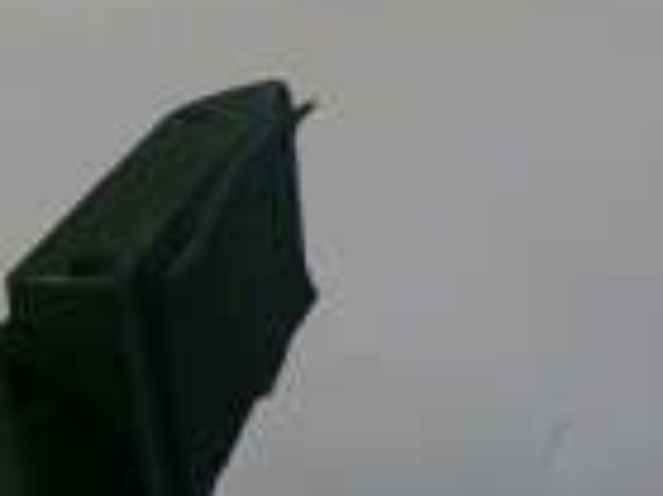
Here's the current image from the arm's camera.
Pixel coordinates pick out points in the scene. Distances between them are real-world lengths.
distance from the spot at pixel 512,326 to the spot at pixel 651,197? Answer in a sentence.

The Euclidean distance from the spot at pixel 512,326 to the spot at pixel 651,197 measures 1.5 in.

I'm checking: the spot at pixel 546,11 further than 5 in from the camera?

Yes

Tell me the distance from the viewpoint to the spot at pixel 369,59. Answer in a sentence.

In camera coordinates, the spot at pixel 369,59 has a depth of 9.4 in.

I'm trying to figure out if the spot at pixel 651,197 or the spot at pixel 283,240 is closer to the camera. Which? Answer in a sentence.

Comparing the spot at pixel 651,197 and the spot at pixel 283,240, the smaller distance from the camera belongs to the spot at pixel 283,240.

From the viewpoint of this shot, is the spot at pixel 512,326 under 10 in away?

Yes

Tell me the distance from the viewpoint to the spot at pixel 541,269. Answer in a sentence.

The z-distance from the camera to the spot at pixel 541,269 is 7.1 in.

